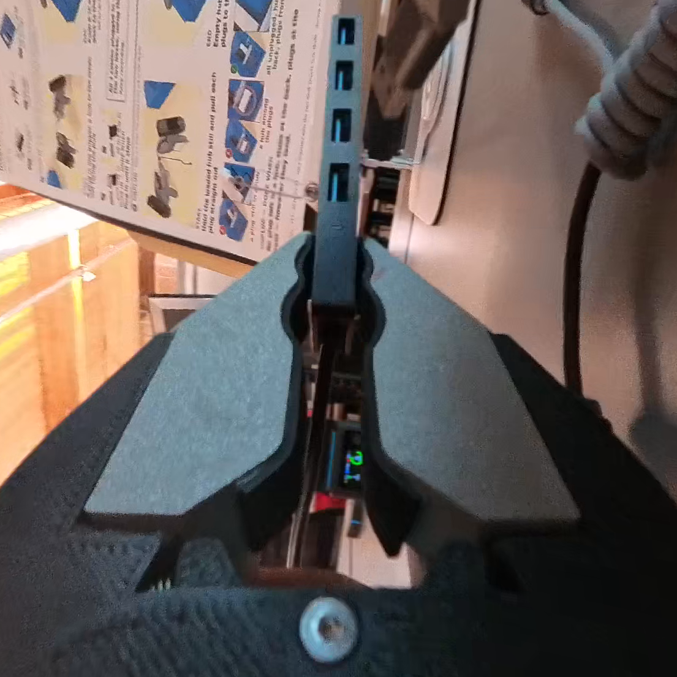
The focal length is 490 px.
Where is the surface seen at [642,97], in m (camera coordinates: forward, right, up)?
(0.104, 0.067, 0.054)

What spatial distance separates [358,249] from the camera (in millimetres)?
122

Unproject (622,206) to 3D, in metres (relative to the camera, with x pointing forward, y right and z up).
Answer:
(0.129, 0.076, 0.036)

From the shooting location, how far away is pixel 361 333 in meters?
0.114

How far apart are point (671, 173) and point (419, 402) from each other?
84 mm

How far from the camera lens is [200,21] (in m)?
0.328

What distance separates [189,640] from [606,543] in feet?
0.163

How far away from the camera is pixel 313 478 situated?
13.9 cm

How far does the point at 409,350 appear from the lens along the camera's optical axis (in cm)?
9.2

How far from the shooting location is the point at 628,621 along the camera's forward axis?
5.8 centimetres

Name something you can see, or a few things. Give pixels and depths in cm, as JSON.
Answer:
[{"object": "black hub", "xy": [340, 143], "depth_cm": 13.1}]

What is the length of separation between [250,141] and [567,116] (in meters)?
0.229

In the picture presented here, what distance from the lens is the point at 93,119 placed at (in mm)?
418

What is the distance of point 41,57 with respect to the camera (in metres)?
0.433
